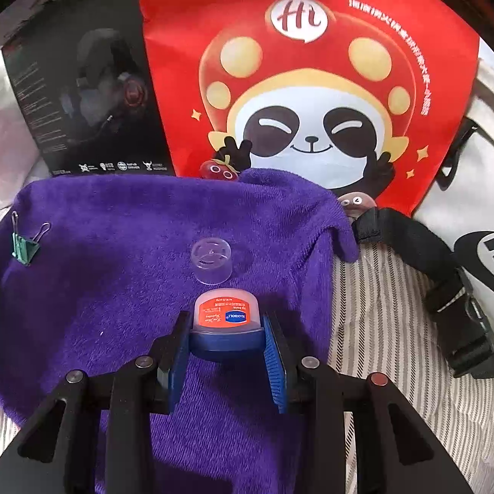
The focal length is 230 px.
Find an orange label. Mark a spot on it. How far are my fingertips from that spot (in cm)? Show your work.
Where the fingertips would meet: at (229, 322), depth ≈ 12.9 cm
Orange label: at (223, 311), depth ≈ 10.8 cm
Forward = object depth − fingertip depth = 10.8 − 12.9 = -2.1 cm
Right of the fingertips ≈ -0.3 cm
Down from the fingertips ≈ -1.2 cm
Straight-line distance = √(forward² + right² + down²) = √((-2.1)² + (-0.3)² + (-1.2)²) = 2.4 cm
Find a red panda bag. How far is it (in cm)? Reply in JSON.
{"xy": [348, 95], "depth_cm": 10.4}
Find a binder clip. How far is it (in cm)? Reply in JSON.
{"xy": [27, 251], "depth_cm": 16.9}
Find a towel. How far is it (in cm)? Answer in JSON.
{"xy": [107, 284], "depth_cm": 15.9}
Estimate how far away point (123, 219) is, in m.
0.190
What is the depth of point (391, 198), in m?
0.157
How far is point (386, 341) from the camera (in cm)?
12.8
